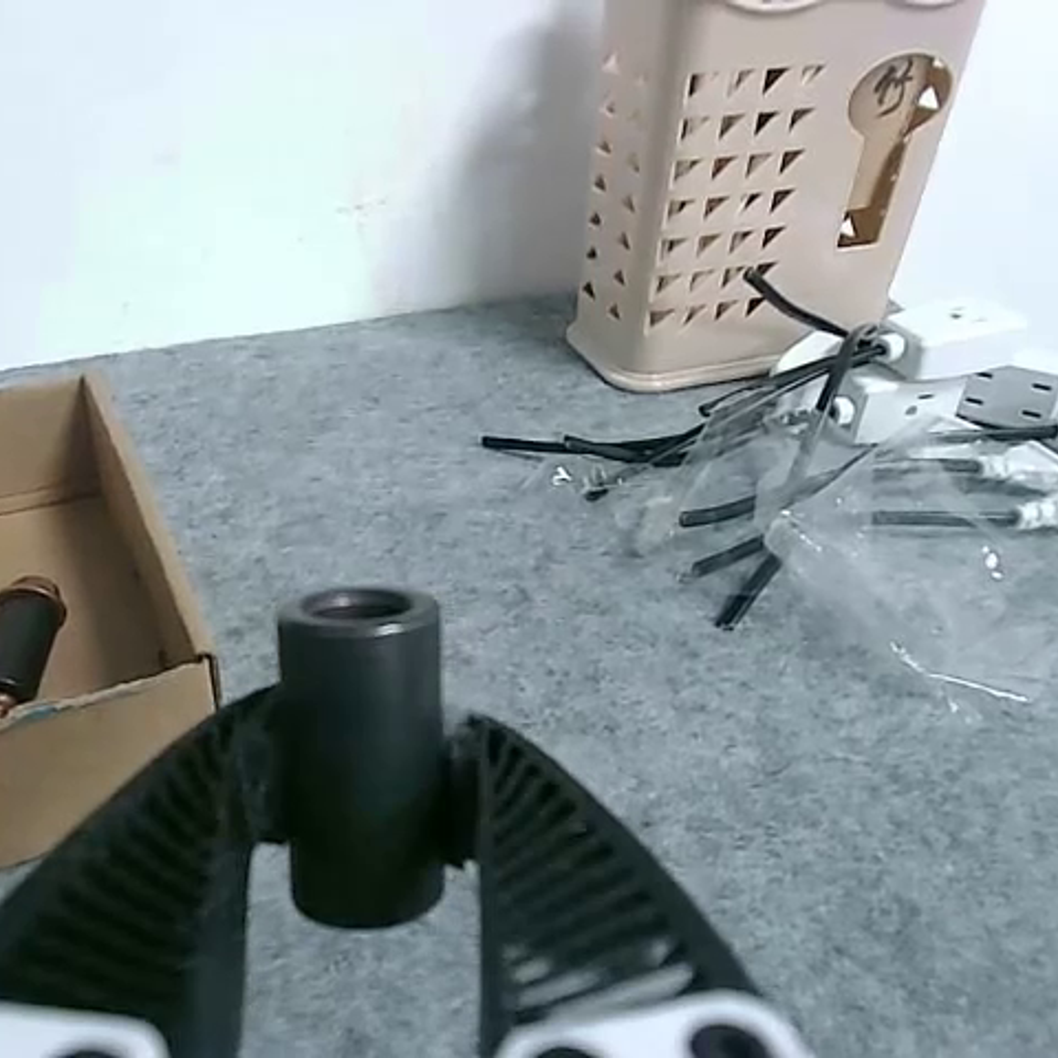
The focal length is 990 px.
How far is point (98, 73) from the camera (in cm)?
43.7
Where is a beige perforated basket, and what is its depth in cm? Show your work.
Pixel: (768, 177)
Edge pixels: (594, 171), (918, 208)
Apparent size = sqrt((918 - 594)**2 + (208 - 171)**2) = 326 px
Physical size ~ 14.7 cm
Depth = focal length * physical size / apparent size = 990 * 14.7 / 326 = 44.6 cm
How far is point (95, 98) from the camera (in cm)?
44.2
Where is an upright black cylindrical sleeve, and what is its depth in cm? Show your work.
Pixel: (360, 686)
Edge pixels: (357, 586), (368, 926)
Apparent size = sqrt((368 - 357)**2 + (926 - 586)**2) = 340 px
Physical size ~ 4.1 cm
Depth = focal length * physical size / apparent size = 990 * 4.1 / 340 = 11.9 cm
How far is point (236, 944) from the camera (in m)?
0.100
